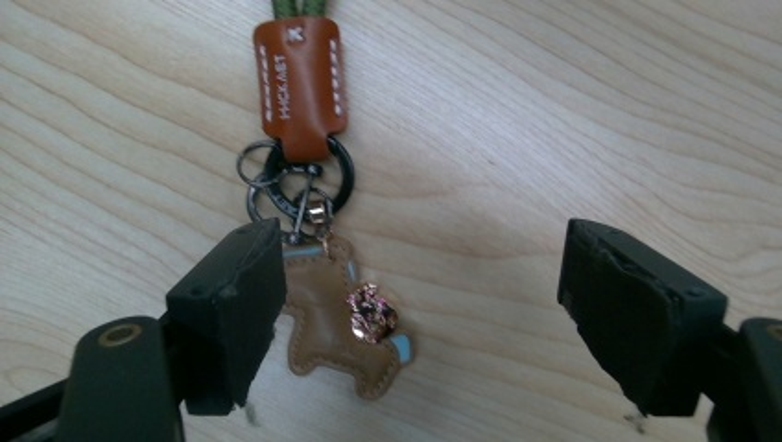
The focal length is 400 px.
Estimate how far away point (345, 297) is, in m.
0.127
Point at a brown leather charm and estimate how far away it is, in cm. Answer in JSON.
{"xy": [297, 41], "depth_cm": 11.1}
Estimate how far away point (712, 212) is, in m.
0.133
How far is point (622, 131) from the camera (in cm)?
12.9
